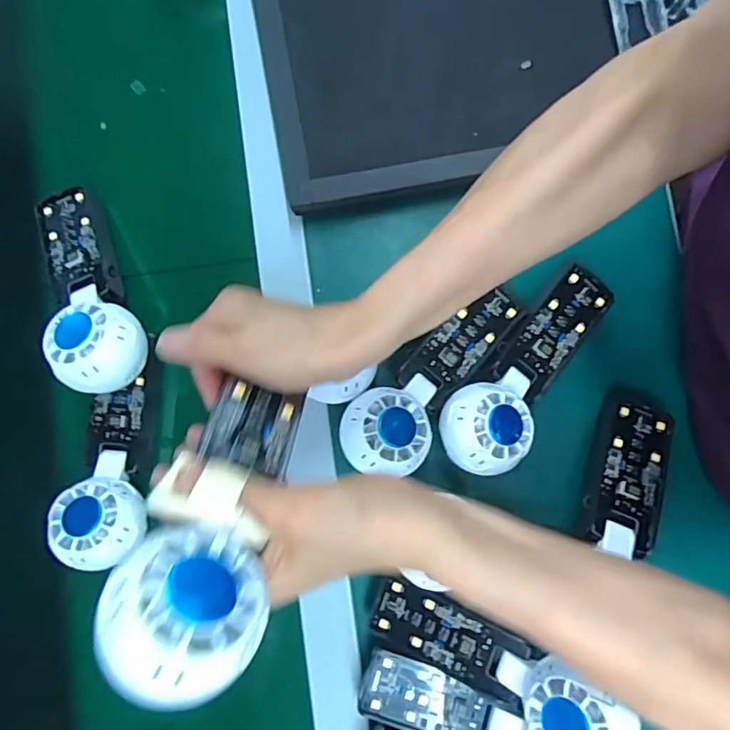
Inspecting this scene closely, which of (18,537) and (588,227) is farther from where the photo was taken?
(18,537)

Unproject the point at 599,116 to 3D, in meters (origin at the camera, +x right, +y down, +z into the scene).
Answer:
(0.111, -0.117, 0.253)

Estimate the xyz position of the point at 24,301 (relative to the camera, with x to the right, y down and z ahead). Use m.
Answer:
(-0.516, -0.097, 0.814)

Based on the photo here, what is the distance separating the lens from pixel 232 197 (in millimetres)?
590

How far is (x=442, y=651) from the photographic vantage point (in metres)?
0.36

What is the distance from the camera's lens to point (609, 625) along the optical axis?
24.1cm

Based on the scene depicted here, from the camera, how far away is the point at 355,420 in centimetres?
36.4

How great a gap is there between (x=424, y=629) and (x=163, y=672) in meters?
0.23

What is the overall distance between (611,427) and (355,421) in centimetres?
18.6

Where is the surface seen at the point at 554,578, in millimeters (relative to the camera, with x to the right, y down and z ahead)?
(88, 99, 250)

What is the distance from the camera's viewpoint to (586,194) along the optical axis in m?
0.27

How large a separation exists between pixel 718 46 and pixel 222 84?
18.82 inches

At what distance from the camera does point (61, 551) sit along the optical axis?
1.176ft

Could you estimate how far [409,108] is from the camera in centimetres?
43.4

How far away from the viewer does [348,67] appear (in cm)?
43.6

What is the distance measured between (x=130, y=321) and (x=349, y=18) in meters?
0.30

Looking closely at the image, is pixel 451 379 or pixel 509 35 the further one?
pixel 509 35

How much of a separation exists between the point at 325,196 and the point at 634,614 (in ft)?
1.09

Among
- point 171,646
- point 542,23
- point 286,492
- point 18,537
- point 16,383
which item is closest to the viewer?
point 171,646

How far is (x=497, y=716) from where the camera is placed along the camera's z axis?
373 millimetres

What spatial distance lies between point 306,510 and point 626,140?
0.755ft

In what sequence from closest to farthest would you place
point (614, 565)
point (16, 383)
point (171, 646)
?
point (171, 646) → point (614, 565) → point (16, 383)
